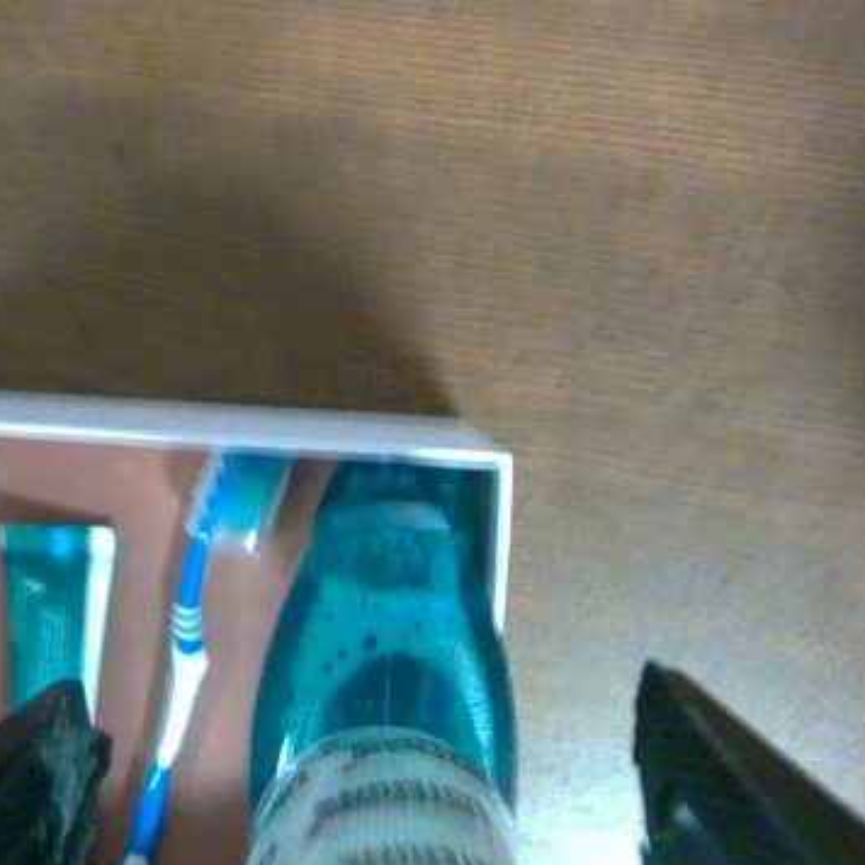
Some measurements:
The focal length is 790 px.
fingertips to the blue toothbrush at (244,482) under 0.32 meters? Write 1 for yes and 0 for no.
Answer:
1
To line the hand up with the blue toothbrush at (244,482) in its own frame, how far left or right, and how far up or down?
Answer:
Left by 0.026 meters; down by 0.038 meters
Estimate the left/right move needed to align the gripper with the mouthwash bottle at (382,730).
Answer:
Right by 0.006 meters
